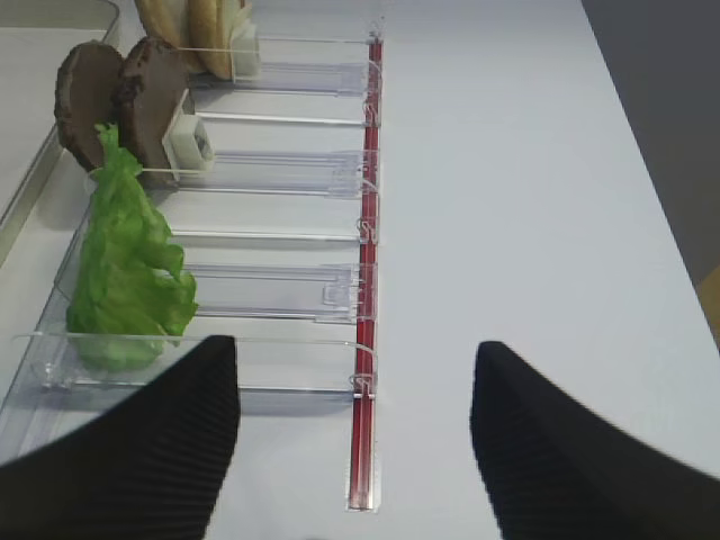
The lateral move that lines the hand up with the red strip at 368,259 is 0.2 inches to the right.
Along the tool axis, the lettuce at 126,270 sits beyond the tool tip by 5.8 inches.
The lateral shift required before the jaws line up with the lettuce at 126,270 is 4.6 inches to the left.
Projected onto the approach axis, the distance from the fingertips to the red strip at 368,259 comes to 8.6 inches.
